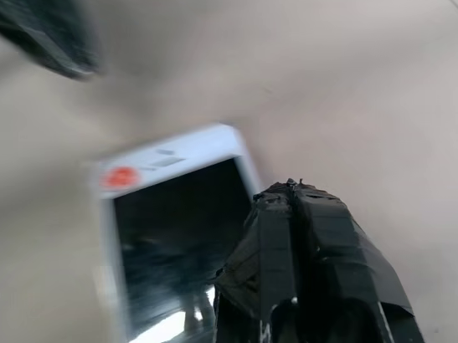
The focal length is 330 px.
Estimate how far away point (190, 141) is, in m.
0.132
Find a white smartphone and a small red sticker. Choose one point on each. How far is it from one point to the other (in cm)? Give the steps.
White smartphone: at (174, 195), depth ≈ 12.4 cm
Small red sticker: at (120, 176), depth ≈ 12.5 cm
Gap across the image ≈ 2.2 cm
Depth gap = 12.5 - 12.4 = 0.1 cm
Straight-line distance = sqrt(gap across the image^2 + depth gap^2) = sqrt(2.2^2 + 0.1^2) = 2.2 cm
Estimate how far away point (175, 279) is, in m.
0.112
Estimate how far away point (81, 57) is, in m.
0.104
